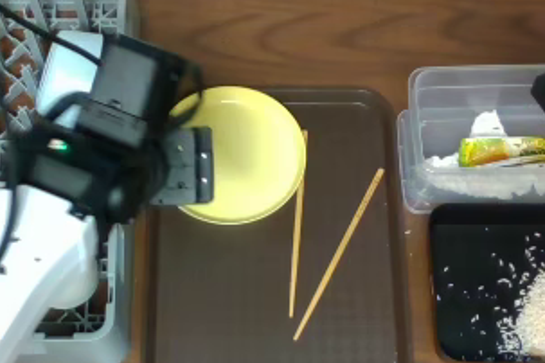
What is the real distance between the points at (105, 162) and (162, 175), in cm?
14.8
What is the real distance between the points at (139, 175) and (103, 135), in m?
0.05
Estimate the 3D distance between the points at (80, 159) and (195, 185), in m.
0.18
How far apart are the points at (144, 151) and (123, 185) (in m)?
0.10
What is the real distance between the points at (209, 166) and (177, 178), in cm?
3.3
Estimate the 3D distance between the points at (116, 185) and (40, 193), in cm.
5.4
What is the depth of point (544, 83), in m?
0.64
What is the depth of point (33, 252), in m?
0.48
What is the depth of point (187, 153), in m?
0.68
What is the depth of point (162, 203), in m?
0.69
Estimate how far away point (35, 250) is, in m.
0.48
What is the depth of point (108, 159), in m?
0.52
